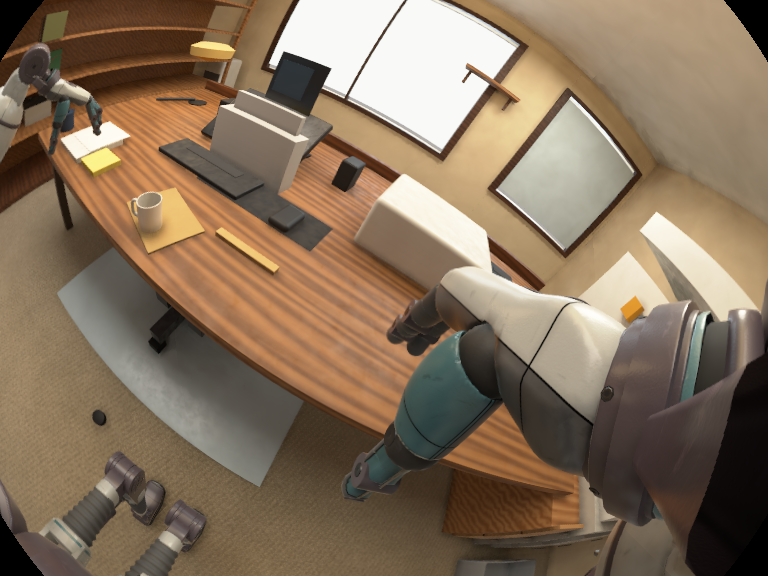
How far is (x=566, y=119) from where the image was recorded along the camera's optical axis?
2.126m

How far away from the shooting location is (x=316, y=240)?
3.031 feet

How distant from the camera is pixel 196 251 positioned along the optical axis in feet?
2.088

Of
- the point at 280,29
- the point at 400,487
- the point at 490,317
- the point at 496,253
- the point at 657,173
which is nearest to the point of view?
the point at 490,317

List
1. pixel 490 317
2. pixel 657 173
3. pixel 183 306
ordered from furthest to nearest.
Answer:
pixel 657 173 → pixel 183 306 → pixel 490 317

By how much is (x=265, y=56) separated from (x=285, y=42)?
383 mm

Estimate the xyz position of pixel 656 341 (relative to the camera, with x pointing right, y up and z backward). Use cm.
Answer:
(6.2, -1.2, -3.7)

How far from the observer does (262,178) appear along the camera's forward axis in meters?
0.960

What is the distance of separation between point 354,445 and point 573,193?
346.4cm

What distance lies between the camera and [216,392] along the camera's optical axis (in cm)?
102.7

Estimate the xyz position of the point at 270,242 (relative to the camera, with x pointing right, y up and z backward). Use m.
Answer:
(-0.368, 0.148, -0.810)

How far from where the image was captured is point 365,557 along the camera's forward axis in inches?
31.70

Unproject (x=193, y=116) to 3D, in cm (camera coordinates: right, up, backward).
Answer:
(-114.7, 103.3, -109.3)

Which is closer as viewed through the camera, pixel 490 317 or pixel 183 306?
pixel 490 317

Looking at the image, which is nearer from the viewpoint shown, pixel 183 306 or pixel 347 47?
pixel 183 306

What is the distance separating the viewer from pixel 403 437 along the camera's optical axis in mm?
104

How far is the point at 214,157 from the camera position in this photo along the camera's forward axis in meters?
0.903

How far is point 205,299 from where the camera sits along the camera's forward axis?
1.877 feet

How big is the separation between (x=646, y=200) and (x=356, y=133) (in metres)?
3.746

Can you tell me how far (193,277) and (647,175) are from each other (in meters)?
4.414

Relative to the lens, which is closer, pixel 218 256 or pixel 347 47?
pixel 218 256

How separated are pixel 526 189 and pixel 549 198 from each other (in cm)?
32.8

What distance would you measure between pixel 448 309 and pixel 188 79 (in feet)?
13.536
